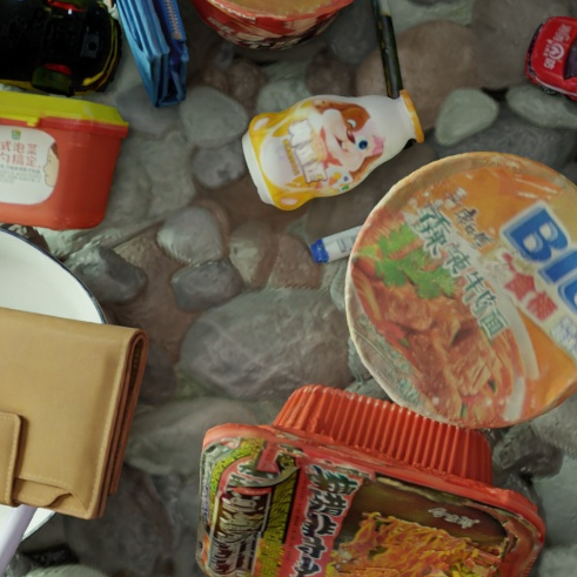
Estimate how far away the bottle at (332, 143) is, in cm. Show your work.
Opposite edges: (248, 172), (418, 115)
Actual size ≈ 11.2 cm
Apparent size = sqrt((418 - 248)^2 + (172 - 115)^2) = 179 px
Focal length ≈ 1080 px
Depth = focal length * actual size / apparent size = 1080 * 11.2 / 179 = 67.6 cm
